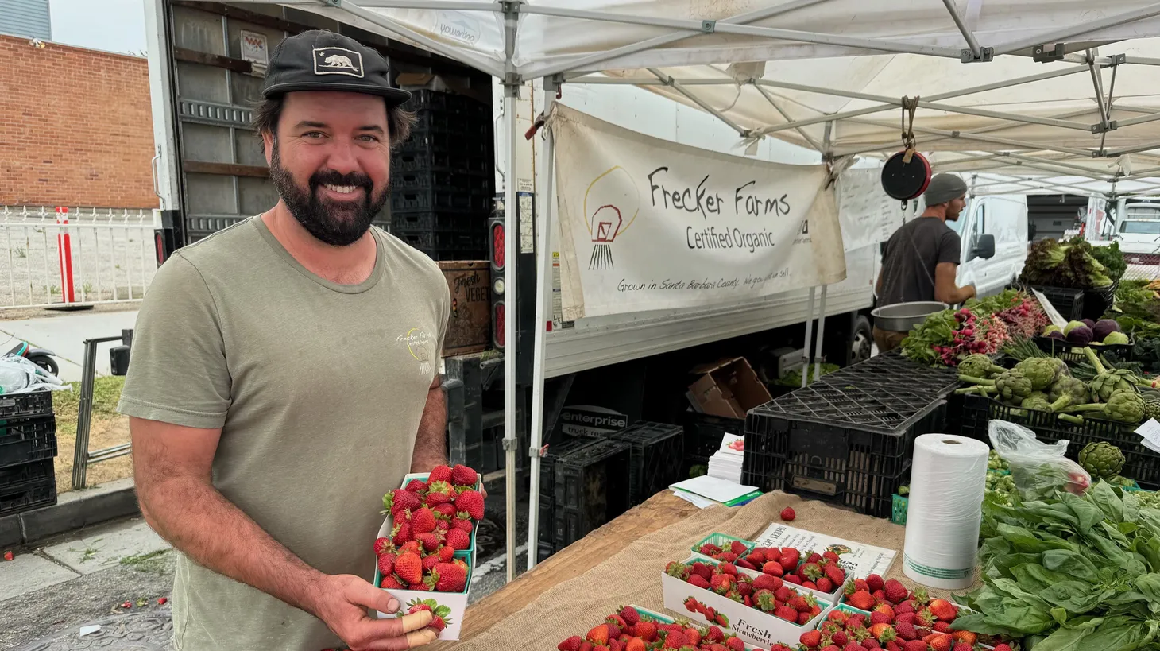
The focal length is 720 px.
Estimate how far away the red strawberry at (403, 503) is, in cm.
156.3
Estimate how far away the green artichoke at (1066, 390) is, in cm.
304.9
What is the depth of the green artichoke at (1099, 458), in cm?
266.4
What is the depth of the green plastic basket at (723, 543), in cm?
212.9
